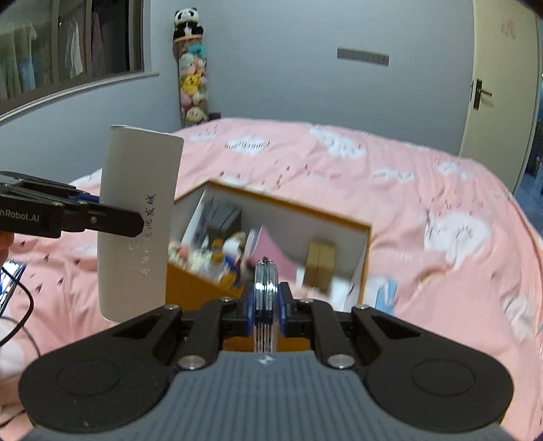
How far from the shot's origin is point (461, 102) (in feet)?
4.714

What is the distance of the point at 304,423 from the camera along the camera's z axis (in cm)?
3.7

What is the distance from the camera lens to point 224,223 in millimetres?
404

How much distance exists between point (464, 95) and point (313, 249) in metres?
2.161

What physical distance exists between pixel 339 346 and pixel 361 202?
1.552 ft

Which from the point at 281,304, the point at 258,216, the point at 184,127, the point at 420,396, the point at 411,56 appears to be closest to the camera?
the point at 420,396

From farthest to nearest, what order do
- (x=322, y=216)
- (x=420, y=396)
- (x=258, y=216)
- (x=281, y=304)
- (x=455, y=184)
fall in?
1. (x=455, y=184)
2. (x=258, y=216)
3. (x=322, y=216)
4. (x=281, y=304)
5. (x=420, y=396)

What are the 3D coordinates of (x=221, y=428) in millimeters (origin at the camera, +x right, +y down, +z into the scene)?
(-8, 37, 35)

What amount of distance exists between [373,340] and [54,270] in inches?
18.06

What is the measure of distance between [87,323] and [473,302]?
535 millimetres

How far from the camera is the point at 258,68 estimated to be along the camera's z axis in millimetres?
1916

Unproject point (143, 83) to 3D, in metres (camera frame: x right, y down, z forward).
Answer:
(-0.992, -1.164, 1.622)

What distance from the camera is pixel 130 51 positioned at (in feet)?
5.178

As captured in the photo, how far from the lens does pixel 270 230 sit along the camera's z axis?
0.445m

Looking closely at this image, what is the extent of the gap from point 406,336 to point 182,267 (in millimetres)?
225

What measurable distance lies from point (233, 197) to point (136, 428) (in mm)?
422

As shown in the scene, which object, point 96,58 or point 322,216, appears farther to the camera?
point 96,58

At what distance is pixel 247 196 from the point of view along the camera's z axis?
43.0cm

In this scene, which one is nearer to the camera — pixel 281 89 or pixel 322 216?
pixel 322 216

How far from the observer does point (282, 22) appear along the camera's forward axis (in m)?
1.618

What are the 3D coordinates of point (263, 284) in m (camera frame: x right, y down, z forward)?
(-0.002, 0.028, 0.124)

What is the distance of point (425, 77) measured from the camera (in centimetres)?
148.5

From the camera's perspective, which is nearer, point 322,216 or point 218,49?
point 322,216
